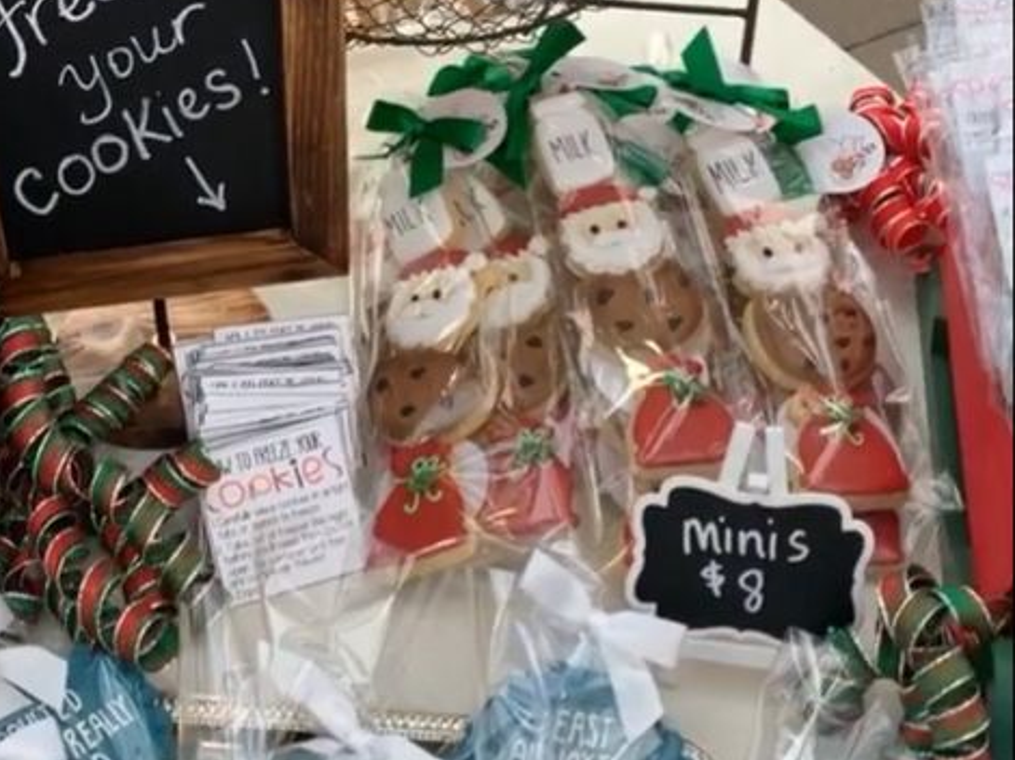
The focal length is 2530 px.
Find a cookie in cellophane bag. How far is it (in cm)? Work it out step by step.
Position in the image: (638, 311)
Endpoints: (575, 87), (683, 471)
Size in the image = √((683 - 575)² + (471 - 87)²) = 399 px
Physical size ≈ 19.0 cm
Depth = focal length · physical size / size in the image = 2530 · 19.0 / 399 = 120.5 cm
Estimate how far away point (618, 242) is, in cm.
121.6
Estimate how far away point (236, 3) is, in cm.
111.6
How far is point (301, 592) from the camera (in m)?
1.151
